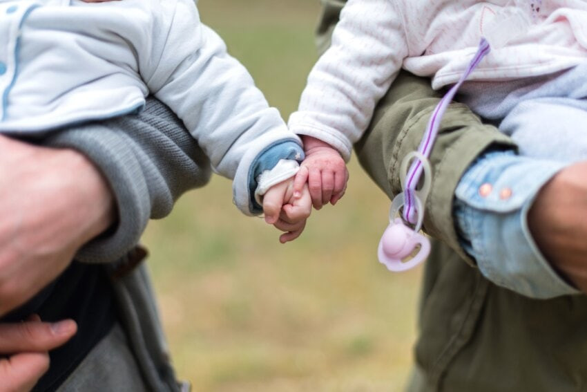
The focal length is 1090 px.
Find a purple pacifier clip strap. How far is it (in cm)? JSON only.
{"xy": [434, 132], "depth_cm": 83.0}
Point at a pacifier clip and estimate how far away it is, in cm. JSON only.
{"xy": [412, 198], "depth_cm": 82.8}
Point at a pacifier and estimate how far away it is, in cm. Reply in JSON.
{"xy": [402, 233], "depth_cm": 83.0}
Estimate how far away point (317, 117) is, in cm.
94.9
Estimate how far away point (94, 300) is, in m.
0.960
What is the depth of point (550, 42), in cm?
91.1
